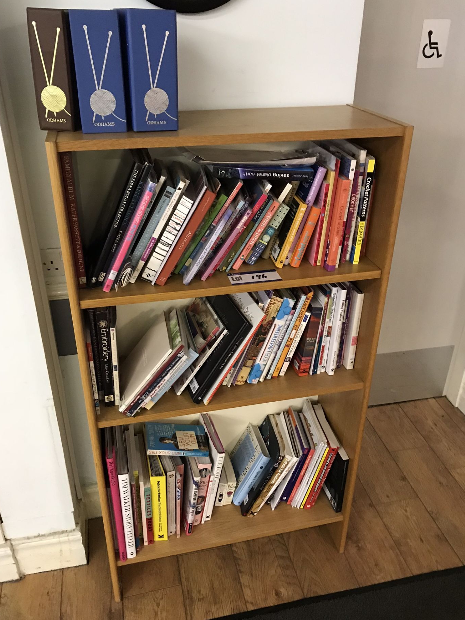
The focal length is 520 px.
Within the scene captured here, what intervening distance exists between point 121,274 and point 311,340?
578 millimetres

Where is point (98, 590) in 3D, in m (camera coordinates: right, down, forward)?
(-0.43, 0.90, 1.67)

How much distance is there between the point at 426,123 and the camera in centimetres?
191

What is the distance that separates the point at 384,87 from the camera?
1.82 metres

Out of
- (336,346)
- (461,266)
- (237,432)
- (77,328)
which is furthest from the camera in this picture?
(461,266)

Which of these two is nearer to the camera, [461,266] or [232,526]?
[232,526]

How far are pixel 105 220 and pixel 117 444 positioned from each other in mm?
664

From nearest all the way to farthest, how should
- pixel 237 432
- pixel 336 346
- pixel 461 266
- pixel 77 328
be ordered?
pixel 77 328, pixel 336 346, pixel 237 432, pixel 461 266

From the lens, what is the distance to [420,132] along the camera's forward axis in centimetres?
192

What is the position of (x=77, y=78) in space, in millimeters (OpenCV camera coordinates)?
(-309, -460, 1034)

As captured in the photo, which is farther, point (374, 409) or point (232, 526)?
point (374, 409)

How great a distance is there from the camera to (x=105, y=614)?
63.1 inches

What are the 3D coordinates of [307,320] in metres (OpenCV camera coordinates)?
(0.21, 0.03, 1.45)

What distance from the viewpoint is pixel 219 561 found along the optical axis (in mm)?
1771

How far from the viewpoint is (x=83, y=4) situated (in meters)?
1.19

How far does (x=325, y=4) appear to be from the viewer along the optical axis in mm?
1307

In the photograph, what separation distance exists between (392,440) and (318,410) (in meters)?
0.65

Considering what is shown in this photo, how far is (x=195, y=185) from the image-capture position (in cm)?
125

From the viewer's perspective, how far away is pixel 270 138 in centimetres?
112

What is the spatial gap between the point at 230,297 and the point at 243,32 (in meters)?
0.68

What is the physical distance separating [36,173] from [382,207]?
0.89m

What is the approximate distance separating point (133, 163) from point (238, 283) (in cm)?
39
